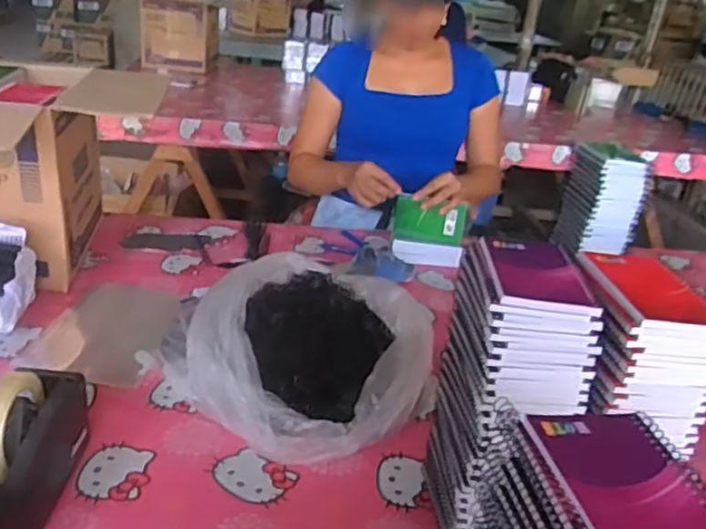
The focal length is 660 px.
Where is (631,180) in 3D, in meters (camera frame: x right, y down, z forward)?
(0.513, -0.155, 1.245)

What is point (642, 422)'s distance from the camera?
0.446 m

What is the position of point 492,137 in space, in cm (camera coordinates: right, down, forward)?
(31.2, -28.6, 149.7)

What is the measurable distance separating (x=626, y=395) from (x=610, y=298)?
0.082 m

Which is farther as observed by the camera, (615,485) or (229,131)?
(229,131)

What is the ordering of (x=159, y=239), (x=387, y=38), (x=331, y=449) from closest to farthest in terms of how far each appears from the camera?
(x=331, y=449) → (x=159, y=239) → (x=387, y=38)

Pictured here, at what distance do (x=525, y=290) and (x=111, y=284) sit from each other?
773 mm

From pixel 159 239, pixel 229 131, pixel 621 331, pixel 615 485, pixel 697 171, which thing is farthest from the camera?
pixel 697 171

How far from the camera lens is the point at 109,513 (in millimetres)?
647

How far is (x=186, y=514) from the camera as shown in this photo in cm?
65.8

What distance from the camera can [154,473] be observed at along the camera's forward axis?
0.704 metres

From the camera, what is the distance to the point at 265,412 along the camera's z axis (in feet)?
2.448

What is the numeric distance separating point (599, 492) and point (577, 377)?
193 mm

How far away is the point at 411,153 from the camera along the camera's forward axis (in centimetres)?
153.3

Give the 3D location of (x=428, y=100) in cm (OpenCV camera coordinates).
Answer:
(16.6, -36.3, 147.2)

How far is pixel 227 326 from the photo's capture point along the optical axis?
32.57 inches

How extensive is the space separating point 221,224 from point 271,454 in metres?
0.729

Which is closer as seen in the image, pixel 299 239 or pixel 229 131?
pixel 299 239

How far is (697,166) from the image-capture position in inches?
103.16

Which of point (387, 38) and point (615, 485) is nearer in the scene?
point (615, 485)

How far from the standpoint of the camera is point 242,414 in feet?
2.478

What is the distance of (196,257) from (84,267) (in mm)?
195

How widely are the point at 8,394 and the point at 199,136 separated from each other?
176.7cm
